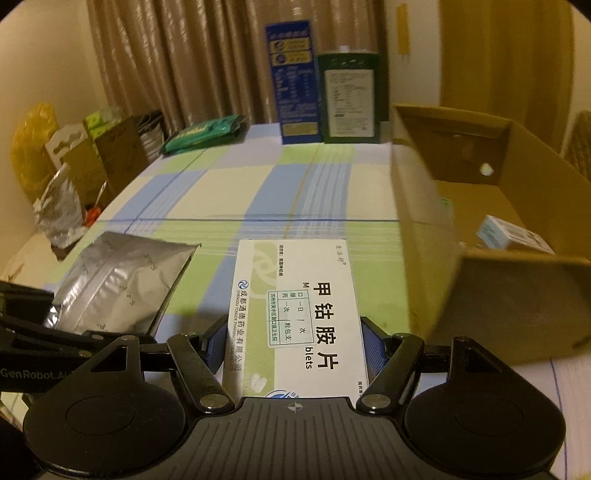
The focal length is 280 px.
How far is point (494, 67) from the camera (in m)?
0.449
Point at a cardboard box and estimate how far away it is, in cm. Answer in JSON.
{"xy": [480, 292], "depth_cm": 12.3}
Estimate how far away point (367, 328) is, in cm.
11.8
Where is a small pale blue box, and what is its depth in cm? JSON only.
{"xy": [513, 235], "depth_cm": 20.6}
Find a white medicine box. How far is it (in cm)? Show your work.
Position in the image: (296, 310)
Endpoints: (228, 318), (360, 322)
Size in the image = sqrt((360 - 228)**2 + (322 - 318)**2) = 132 px
Real size ~ 6.2 cm
Distance = focal length * real size / size in the image = 280 * 6.2 / 132 = 13.2 cm
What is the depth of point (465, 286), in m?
0.124
